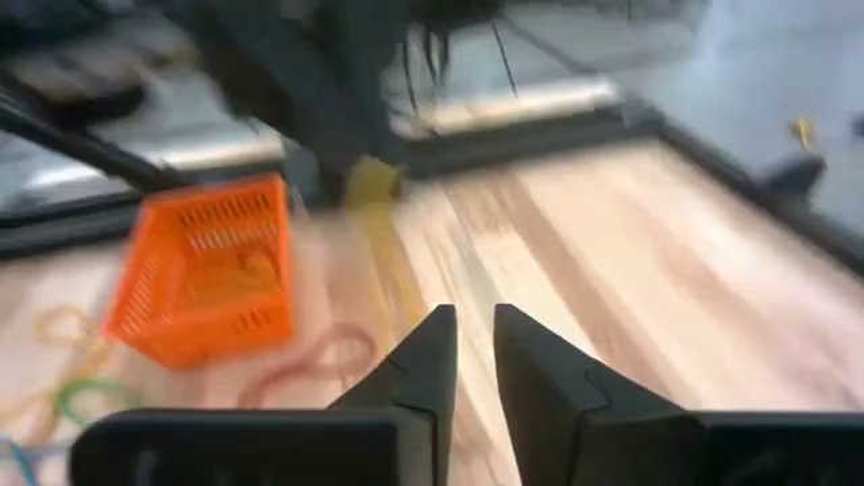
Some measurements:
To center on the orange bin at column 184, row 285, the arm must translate left.
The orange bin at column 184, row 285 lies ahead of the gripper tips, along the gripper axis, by 23 cm.
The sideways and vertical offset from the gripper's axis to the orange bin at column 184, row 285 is 22 cm left and 10 cm down.
